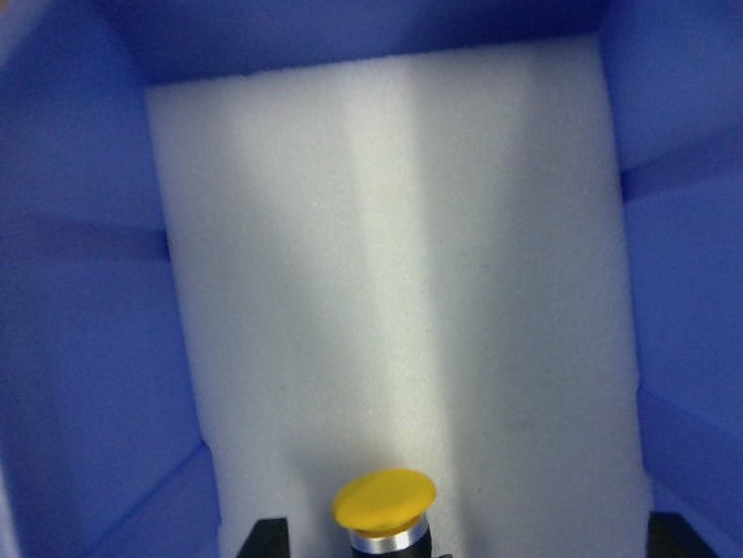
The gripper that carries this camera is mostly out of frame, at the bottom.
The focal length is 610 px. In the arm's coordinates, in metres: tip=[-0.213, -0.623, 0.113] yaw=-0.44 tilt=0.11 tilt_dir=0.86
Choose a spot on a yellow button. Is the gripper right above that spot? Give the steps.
Yellow button: pixel (383, 503)
Where the gripper would land: (445, 459)
Error right in the picture ~ -0.024 m
Error up in the picture ~ -0.010 m
Picture right, in the arm's axes = (cos(yaw), sin(yaw)) = (cos(-0.44), sin(-0.44)) = (0.905, -0.426)
Picture up, in the arm's axes = (-sin(yaw), cos(yaw)) = (0.426, 0.905)
Move = error right * picture right + error up * picture up = -0.024 * (0.905, -0.426) + (-0.010) * (0.426, 0.905) = (-0.026, 0.001) m
Goal = tip + move = (-0.213, -0.623) + (-0.026, 0.001) = (-0.239, -0.622) m
Length of the move = sqrt((-0.026)**2 + 0.001**2) = 0.026 m
Lined up (within 0.02 m)? 0.026 >= 0.02, so no
